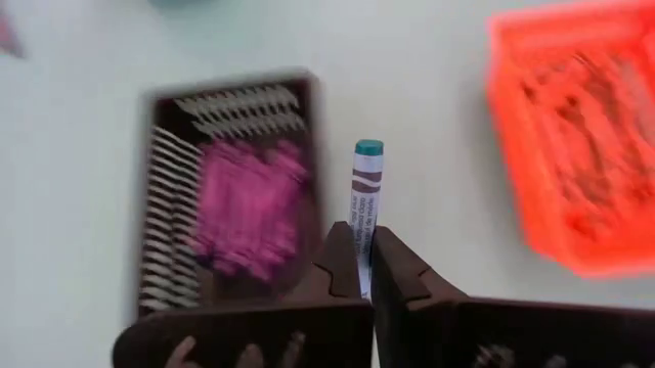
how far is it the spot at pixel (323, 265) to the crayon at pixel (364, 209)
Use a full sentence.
A straight line from the spot at pixel (323, 265) to the crayon at pixel (364, 209) would be 1.0 in long.
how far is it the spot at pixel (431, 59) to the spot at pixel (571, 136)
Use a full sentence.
A straight line from the spot at pixel (431, 59) to the spot at pixel (571, 136) would be 4.6 in long.
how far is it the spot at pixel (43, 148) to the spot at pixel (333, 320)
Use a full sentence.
A straight line from the spot at pixel (43, 148) to the spot at pixel (333, 320) would be 14.0 in long.
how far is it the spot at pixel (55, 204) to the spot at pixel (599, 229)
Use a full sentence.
A straight line from the spot at pixel (55, 204) to the spot at pixel (599, 229) would be 15.9 in long.
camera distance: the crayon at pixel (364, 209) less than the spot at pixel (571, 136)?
yep
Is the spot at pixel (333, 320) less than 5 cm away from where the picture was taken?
yep
